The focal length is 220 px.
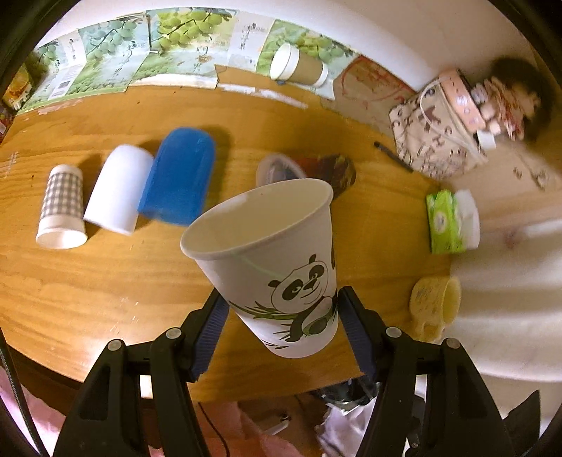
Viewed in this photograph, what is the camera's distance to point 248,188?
0.265 metres

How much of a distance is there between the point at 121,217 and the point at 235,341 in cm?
19.0

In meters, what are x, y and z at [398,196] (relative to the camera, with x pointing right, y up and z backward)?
(0.224, 0.073, -0.365)

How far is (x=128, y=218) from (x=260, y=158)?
18.1cm

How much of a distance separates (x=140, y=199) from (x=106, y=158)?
0.110 meters

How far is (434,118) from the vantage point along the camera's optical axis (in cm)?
27.6

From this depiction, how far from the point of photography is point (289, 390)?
24.8cm

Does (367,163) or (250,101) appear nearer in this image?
(250,101)

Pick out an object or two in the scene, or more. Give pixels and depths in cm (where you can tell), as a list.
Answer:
- white cup (117,189): 16.3 cm
- blue cup (179,176): 18.6 cm
- checked cup (62,207)
- table (87,298)

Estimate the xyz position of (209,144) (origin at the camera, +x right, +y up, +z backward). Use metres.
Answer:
(-0.078, 0.098, -0.210)

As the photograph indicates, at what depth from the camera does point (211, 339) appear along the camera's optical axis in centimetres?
8.0

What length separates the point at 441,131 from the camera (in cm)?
27.1

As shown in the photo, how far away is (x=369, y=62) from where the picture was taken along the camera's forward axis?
0.894 feet

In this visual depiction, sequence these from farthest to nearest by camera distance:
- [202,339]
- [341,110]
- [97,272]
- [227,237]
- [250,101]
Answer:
[341,110]
[250,101]
[97,272]
[227,237]
[202,339]

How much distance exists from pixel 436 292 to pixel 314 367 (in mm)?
236

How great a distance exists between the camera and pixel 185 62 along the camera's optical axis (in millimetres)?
250

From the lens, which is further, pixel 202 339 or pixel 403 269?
pixel 403 269

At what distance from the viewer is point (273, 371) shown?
0.804 feet
